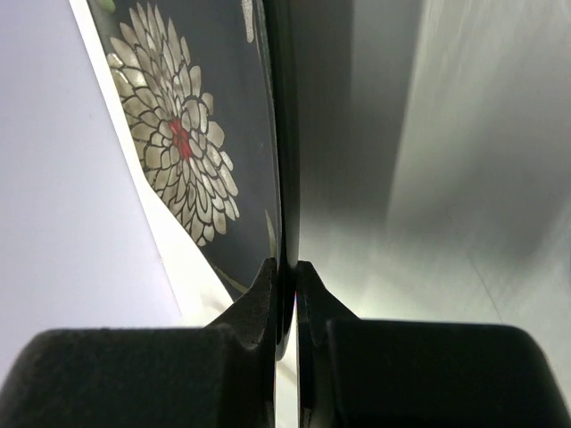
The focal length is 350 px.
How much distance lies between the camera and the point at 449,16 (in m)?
0.084

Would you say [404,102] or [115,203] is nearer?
[404,102]

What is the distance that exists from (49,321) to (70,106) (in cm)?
23.9

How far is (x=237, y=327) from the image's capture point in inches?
3.15

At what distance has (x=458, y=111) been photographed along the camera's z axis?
0.305 feet

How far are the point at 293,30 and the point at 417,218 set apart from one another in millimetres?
78

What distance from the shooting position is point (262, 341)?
69 millimetres

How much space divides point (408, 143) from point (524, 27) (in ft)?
0.134

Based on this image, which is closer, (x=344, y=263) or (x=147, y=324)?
(x=344, y=263)

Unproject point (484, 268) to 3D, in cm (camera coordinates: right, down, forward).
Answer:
(6.1, 1.6, 10.9)

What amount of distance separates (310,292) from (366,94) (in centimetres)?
6.5

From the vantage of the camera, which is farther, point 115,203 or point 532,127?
point 115,203

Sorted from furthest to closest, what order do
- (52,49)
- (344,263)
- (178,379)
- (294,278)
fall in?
(52,49) → (344,263) → (294,278) → (178,379)

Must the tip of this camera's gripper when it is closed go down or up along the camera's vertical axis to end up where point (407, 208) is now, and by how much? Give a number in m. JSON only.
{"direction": "up", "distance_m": 0.026}

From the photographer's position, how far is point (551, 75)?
7.5 cm

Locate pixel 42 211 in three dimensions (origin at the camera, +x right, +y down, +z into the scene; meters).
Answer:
(-0.229, -0.004, 0.321)

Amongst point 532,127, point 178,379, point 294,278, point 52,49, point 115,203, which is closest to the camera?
point 178,379

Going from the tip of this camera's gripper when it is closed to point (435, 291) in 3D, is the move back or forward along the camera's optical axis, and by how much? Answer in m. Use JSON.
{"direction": "back", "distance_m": 0.021}

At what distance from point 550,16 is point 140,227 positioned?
16.09 inches

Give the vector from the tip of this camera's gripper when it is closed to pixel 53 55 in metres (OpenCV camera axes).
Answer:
(-0.186, -0.151, 0.127)

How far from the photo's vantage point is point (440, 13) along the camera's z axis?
0.085 metres

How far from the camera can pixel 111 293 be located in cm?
42.4

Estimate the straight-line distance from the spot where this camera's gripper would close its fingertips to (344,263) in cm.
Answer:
3.0

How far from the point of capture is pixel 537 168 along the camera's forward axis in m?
0.085

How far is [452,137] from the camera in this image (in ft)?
0.320

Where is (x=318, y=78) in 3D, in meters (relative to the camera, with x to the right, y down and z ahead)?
(0.010, -0.049, 0.125)

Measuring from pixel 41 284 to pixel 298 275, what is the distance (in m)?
0.351
